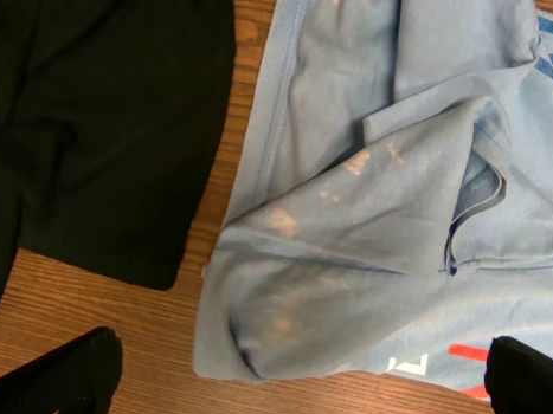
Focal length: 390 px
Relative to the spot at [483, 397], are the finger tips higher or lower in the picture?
higher

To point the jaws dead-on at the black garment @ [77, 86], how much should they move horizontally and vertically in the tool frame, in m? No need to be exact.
0.14 metres left and 0.04 metres up

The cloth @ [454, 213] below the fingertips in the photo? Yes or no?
no

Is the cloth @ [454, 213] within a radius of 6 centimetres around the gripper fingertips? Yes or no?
no

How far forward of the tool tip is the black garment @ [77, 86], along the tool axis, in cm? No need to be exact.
approximately 17 centimetres

